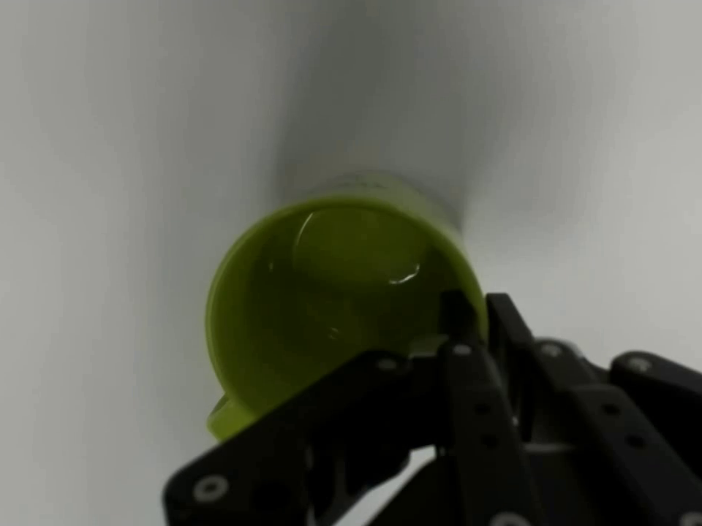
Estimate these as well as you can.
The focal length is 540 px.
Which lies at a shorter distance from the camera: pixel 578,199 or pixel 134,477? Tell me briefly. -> Going with pixel 578,199.
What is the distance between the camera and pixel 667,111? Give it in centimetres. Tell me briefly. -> 21.4 cm.
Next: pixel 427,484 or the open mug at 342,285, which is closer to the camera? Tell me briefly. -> Pixel 427,484 is closer to the camera.
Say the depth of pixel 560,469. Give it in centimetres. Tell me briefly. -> Pixel 560,469 sits about 9.0 cm away.
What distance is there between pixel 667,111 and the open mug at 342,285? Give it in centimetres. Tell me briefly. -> Around 15.5 cm, point to point.
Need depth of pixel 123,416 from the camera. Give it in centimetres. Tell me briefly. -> That's 27.1 cm.
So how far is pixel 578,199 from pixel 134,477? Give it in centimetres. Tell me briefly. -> Straight line: 25.4 cm.
